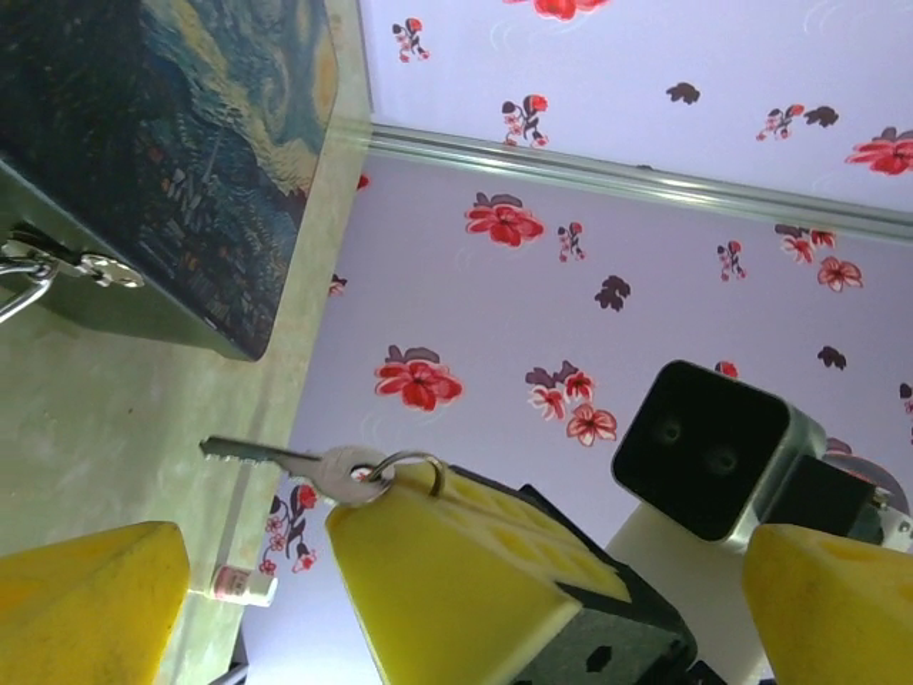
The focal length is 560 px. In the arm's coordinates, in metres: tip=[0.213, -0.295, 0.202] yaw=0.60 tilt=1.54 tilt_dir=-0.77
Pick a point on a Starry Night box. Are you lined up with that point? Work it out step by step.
Starry Night box: at (163, 122)
Where the gripper would land if lowered straight down: (461, 517)
Error right in the image ~ 0.055 m (measured parallel to the ground, though from here the point appears left of the landing spot)
Error up in the image ~ -0.091 m (measured parallel to the ground, though from here the point appears above the landing spot)
Image right, in the arm's axes = (cos(yaw), sin(yaw)) = (cos(0.60), sin(0.60)) = (0.825, 0.565)
Image up, in the arm's axes = (-sin(yaw), cos(yaw)) = (-0.565, 0.825)
Move = error right * image right + error up * image up = 0.055 * (0.825, 0.565) + (-0.091) * (-0.565, 0.825) = (0.097, -0.044) m
Target = tip + move = (0.213, -0.295) + (0.097, -0.044) = (0.310, -0.339) m
Length of the move = sqrt(0.097**2 + (-0.044)**2) = 0.107 m
Lined up (within 0.02 m)? 0.107 >= 0.02, so no
